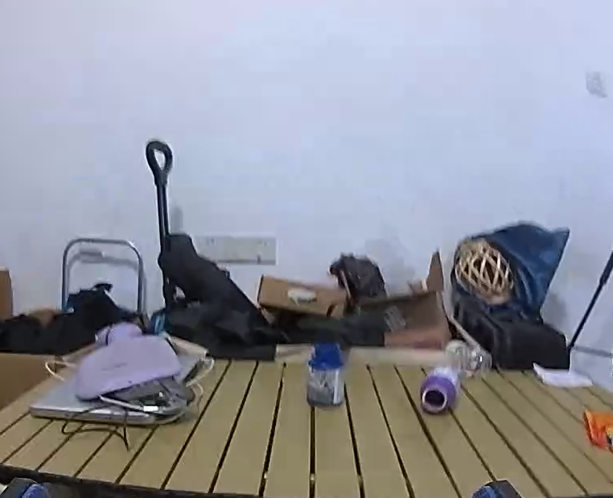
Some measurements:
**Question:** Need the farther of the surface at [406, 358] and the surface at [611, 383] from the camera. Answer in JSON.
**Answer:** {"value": "surface at [611, 383]"}

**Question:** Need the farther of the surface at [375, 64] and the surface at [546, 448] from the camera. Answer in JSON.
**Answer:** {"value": "surface at [375, 64]"}

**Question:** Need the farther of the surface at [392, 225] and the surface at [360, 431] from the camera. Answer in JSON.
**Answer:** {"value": "surface at [392, 225]"}

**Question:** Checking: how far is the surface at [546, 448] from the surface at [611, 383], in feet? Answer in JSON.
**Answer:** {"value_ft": 3.5}

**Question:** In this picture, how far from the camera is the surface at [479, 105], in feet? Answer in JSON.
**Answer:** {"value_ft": 5.1}

